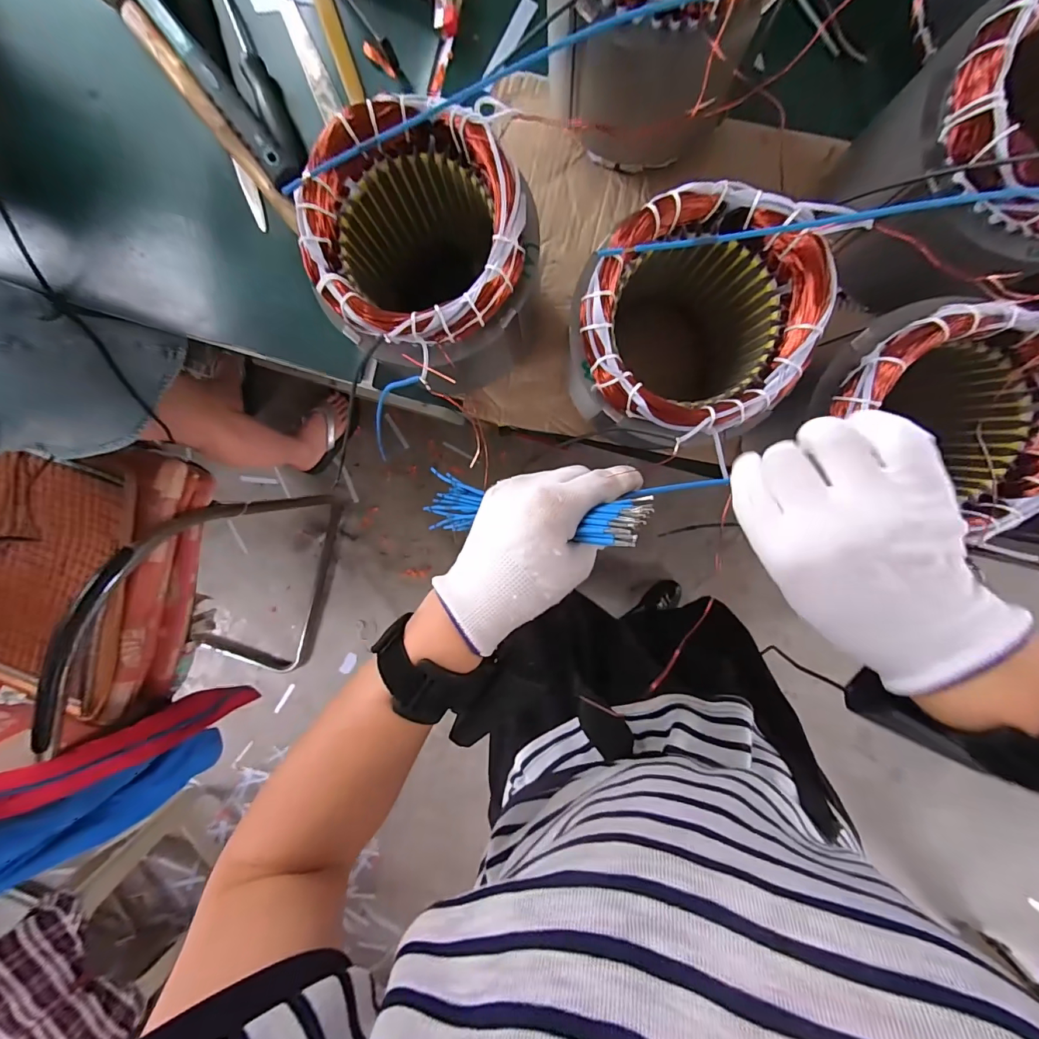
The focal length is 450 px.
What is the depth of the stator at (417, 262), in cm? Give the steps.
Opposite edges: (426, 100), (426, 381)
Physical size ~ 20.5 cm
Size in pixels = 381 - 100 = 281 px
Depth = focal length * physical size / size in pixels = 450 * 20.5 / 281 = 32.8 cm
